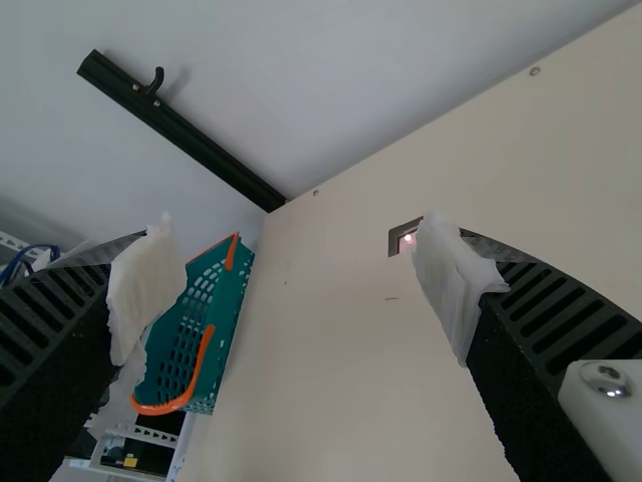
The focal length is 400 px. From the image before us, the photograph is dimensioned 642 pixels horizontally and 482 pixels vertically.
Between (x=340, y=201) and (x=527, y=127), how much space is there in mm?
338

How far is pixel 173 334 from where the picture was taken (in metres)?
0.948

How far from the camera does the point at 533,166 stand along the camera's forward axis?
1.588 ft

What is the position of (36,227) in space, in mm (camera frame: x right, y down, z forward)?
(-925, -42, 1263)

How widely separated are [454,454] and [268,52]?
25.42 inches

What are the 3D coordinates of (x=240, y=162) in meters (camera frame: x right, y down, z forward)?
(-0.184, -0.176, 0.886)

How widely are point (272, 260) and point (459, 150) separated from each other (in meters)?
0.422

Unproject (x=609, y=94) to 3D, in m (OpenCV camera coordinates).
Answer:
(0.338, -0.171, 0.458)

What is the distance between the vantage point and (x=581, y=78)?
1.631ft

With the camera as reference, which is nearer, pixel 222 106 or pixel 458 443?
pixel 458 443

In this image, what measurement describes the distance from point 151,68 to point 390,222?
530 millimetres

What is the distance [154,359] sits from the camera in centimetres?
89.7

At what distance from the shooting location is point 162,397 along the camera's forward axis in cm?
85.4

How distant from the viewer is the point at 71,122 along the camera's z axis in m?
0.864

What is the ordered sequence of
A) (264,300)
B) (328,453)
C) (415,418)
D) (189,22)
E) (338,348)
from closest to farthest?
(415,418) → (328,453) → (338,348) → (189,22) → (264,300)

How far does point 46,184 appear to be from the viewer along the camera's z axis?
1.069 m

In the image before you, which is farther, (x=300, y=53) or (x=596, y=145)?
(x=300, y=53)

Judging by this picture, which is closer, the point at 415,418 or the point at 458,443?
the point at 458,443

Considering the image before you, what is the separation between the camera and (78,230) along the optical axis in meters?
1.240

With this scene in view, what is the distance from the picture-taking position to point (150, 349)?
898 mm

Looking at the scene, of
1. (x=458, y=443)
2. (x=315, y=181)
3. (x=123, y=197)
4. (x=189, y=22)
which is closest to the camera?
(x=458, y=443)

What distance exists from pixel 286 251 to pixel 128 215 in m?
0.591

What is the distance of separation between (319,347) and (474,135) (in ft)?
1.285
